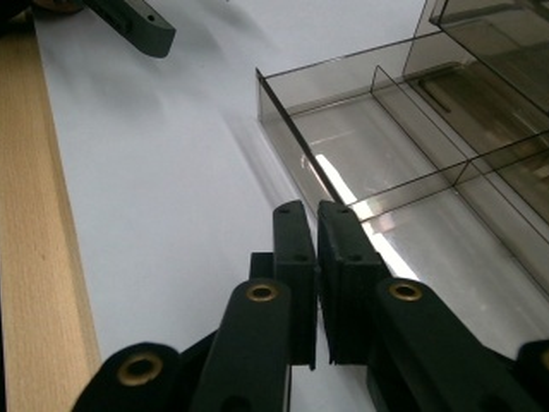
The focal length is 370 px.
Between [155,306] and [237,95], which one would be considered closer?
[155,306]

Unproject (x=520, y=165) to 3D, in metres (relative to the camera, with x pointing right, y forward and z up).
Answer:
(0.119, 0.177, 0.019)

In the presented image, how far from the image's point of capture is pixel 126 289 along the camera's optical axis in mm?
141

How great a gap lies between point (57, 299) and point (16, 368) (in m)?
0.028

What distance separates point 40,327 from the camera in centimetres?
15.2

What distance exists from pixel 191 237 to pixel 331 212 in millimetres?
80

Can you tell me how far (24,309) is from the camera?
0.513 ft

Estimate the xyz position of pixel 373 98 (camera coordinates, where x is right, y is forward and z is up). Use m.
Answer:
(0.055, 0.208, 0.060)

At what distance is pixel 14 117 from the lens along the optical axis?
224mm

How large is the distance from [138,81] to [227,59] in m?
0.055

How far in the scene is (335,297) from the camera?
0.242ft

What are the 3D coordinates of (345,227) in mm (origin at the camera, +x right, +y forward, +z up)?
(16, 84, -5)

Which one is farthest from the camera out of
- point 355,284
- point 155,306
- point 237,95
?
point 237,95

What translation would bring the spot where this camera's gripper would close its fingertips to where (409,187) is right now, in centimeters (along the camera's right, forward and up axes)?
(4.6, 4.3, 1.4)

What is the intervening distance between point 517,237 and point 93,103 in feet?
0.714

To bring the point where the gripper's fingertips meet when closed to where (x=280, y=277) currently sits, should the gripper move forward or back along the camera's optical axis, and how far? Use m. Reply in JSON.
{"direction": "back", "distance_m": 0.039}

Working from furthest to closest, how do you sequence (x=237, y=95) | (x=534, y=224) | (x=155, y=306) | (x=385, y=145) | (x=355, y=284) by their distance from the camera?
(x=237, y=95), (x=385, y=145), (x=534, y=224), (x=155, y=306), (x=355, y=284)

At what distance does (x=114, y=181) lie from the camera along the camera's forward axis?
0.563 feet

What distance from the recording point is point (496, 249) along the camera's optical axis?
15.4cm

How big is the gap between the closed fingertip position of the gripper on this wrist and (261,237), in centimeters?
4.6

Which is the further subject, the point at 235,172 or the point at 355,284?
the point at 235,172

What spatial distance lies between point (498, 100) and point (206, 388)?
8.86 inches

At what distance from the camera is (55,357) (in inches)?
5.73

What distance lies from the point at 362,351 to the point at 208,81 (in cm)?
18.2

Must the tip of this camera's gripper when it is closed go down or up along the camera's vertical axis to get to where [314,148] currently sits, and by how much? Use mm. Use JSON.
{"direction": "up", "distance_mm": 35}

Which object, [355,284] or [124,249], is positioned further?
[124,249]

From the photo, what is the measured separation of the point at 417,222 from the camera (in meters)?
0.161
